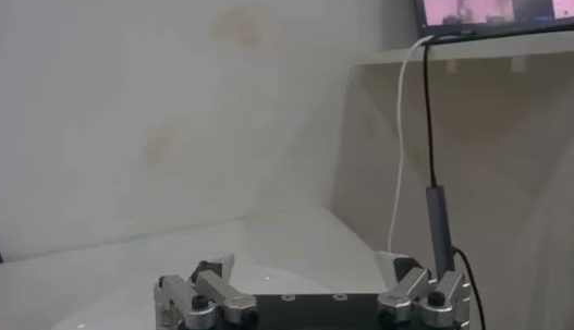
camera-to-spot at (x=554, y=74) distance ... 0.764 meters
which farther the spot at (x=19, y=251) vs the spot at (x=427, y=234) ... the spot at (x=427, y=234)
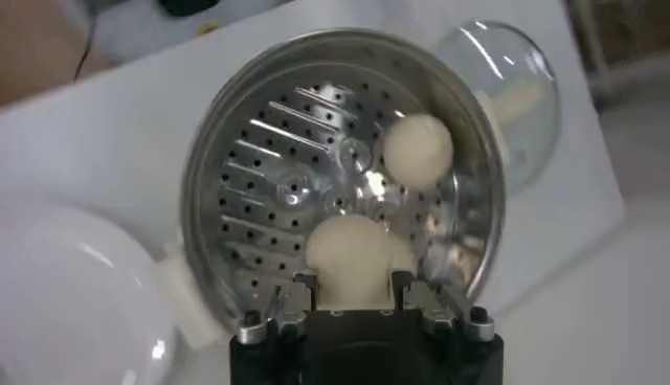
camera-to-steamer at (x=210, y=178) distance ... 0.328 meters
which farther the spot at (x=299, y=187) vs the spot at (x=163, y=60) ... the spot at (x=163, y=60)
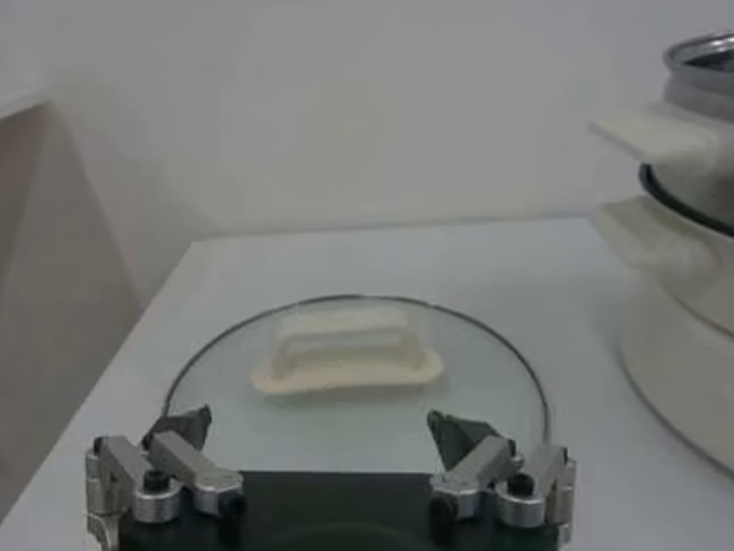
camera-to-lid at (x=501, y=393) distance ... 0.424 meters
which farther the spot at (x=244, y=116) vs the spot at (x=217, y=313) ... the spot at (x=244, y=116)
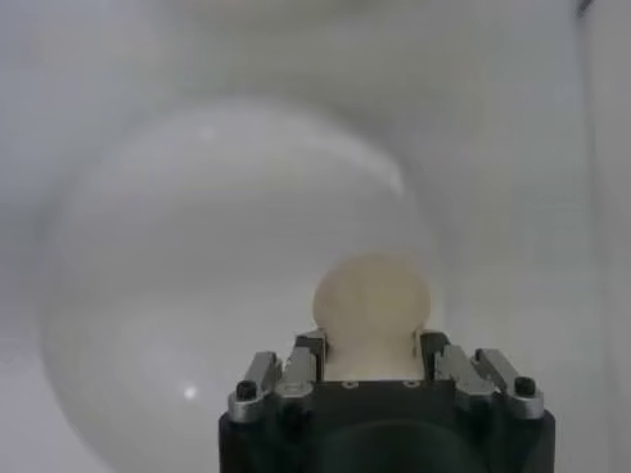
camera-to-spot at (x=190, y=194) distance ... 0.347 meters
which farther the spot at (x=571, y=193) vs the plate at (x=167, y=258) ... the spot at (x=571, y=193)
